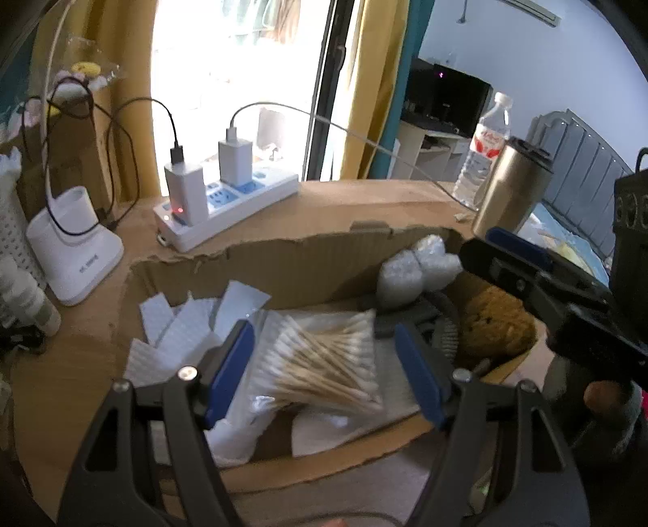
Tell me the depth offset from the spot at pixel (305,403) to the spot at pixel (336,84). Answer in mm. 780 millimeters
Tell me the depth offset from the spot at pixel (167,270) to the shallow cardboard box located at (307,259). Answer in mm. 35 millimeters
Tell me the depth offset from the spot at pixel (418,230) to the white power strip located at (227,206). Answer in mm. 63 millimeters
Tell me the depth offset from the spot at pixel (322,241) to the spot at pixel (257,204). Answer in mm. 124 millimeters
What's the z-distance of the spot at pixel (413,265) from the camera? Answer in mm. 175 millimeters
